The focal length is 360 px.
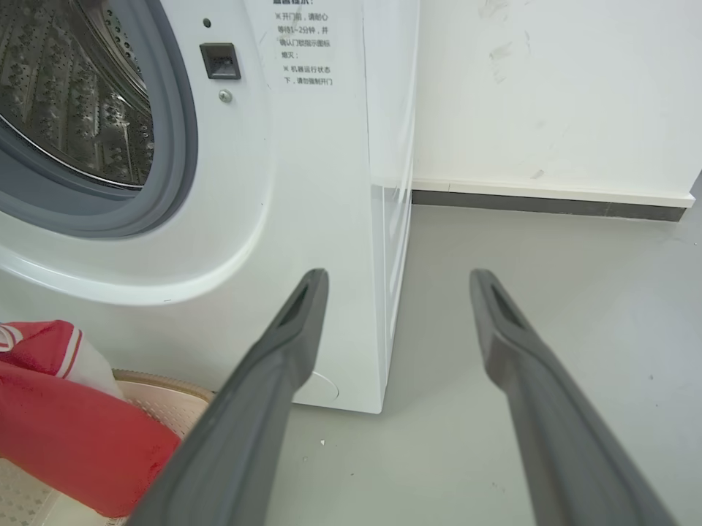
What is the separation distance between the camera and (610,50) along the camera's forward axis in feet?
2.025

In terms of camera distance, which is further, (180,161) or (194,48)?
(180,161)

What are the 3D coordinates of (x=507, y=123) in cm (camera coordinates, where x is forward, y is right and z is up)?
(76.6, 35.0, 31.7)

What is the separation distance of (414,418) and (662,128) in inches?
30.96

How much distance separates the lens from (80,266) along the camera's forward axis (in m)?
0.442

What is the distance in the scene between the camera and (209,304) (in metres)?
0.404

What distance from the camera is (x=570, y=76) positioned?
668 millimetres

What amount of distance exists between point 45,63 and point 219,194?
488mm

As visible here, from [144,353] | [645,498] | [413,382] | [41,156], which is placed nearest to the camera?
[645,498]

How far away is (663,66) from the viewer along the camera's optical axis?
1.987 feet

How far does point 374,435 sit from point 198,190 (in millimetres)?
410

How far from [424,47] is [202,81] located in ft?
1.999

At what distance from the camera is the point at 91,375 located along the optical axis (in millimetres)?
403

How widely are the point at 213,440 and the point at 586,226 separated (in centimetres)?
98.5

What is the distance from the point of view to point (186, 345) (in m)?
0.481

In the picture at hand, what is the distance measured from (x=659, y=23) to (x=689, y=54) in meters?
0.090

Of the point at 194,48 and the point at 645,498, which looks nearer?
the point at 645,498

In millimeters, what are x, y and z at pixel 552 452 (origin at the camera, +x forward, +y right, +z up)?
(60, 36, -34)

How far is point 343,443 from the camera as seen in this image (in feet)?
1.715

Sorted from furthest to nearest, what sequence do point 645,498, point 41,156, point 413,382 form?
point 413,382 > point 41,156 > point 645,498

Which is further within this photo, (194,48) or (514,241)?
(514,241)

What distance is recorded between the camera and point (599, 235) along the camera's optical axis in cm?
80.1

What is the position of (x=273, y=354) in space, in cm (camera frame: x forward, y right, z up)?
(8.4, -1.7, -2.1)
